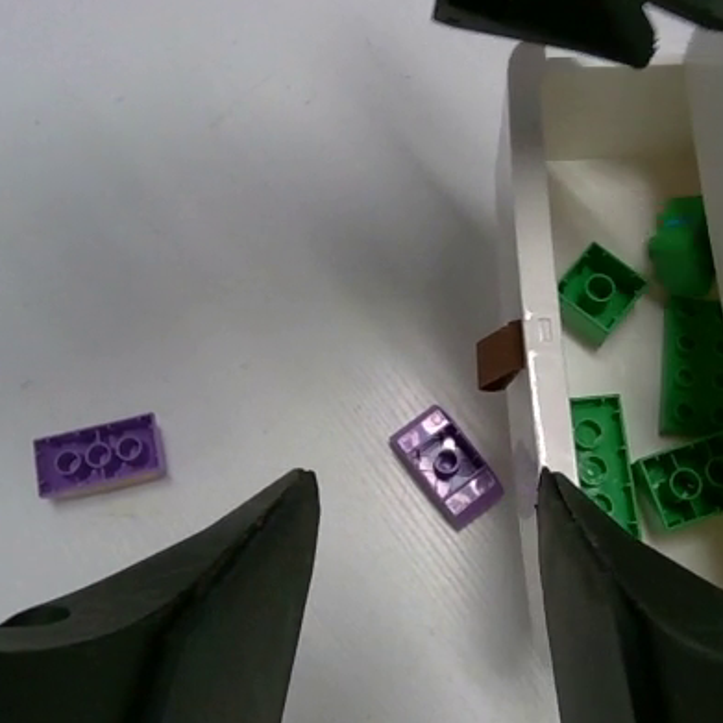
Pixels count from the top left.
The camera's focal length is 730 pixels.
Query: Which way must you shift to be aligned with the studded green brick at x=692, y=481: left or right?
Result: Right
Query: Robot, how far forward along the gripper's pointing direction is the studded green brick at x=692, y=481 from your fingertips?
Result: 8.5 cm
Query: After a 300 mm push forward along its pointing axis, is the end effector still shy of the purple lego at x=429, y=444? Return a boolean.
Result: False
